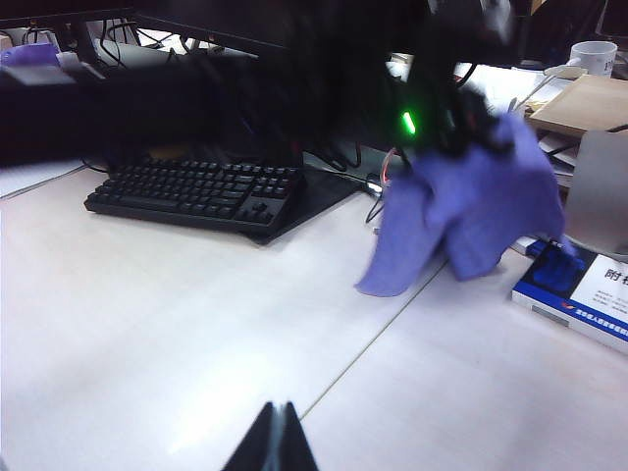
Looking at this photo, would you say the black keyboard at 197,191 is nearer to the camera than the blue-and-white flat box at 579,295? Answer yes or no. No.
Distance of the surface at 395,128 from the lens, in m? 0.350 m.
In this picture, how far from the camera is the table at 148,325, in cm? 54.8 cm.
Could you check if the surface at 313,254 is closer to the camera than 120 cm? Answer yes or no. Yes.
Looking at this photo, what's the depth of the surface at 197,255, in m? 0.652 m.
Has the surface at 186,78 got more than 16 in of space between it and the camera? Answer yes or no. No.
